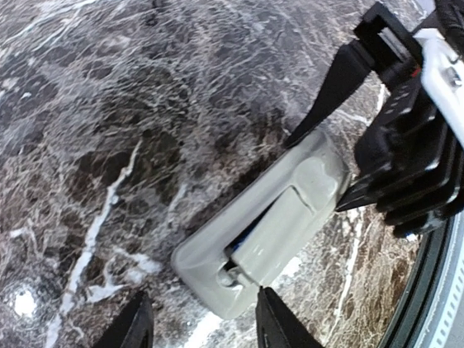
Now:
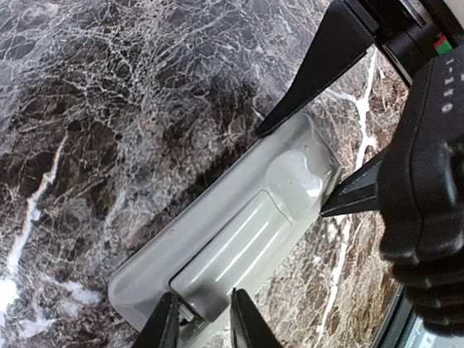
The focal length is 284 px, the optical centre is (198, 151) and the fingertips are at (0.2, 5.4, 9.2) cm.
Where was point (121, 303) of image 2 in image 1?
[185, 268]
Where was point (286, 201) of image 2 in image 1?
[308, 195]
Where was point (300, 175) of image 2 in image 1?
[319, 176]
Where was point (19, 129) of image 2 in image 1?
[102, 133]
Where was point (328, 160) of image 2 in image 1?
[340, 166]
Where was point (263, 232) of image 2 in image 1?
[293, 217]
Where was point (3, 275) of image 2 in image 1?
[81, 247]
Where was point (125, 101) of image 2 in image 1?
[185, 116]
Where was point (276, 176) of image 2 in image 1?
[301, 176]
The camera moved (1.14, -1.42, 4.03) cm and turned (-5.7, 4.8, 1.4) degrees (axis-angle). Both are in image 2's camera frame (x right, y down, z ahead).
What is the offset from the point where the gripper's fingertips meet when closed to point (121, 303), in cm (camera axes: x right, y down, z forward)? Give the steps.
In image 1: (185, 268)
Lens distortion: too large to triangulate
Depth by eye ~ 9.2 cm
Right of the camera ~ -2.8 cm
Down from the camera ~ 5.6 cm
From the fingertips = (right, down, depth) - fingertips = (-2.8, 5.6, 9.2) - (0.2, 5.4, 9.2) = (-3.0, 0.2, 0.0) cm
Is that point where the fingertips would close? maybe
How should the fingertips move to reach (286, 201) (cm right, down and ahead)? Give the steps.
In image 1: (308, 195)
Lens distortion: small
Without the rotation = (308, 195) rotated by (5.7, -4.8, -1.4) degrees = (281, 163)
Parallax in y = 163 - 201 = -38 px
Pixels from centre = 163 - 151 = 12 px
Depth = (focal length * move down - pixels from centre * move ahead) / parallax = (284 * (-1.42) - 12 * 4.03) / (-38) = (-403.28 - 48.36) / (-38) = -451.64 / (-38) = 11.9 cm
Right of the camera ~ 3.8 cm
Down from the camera ~ 2.2 cm
From the fingertips = (right, down, depth) - fingertips = (3.8, 2.2, 11.9) - (0.2, 5.4, 9.2) = (3.6, -3.2, 2.7) cm
Is that point where the fingertips would close? no
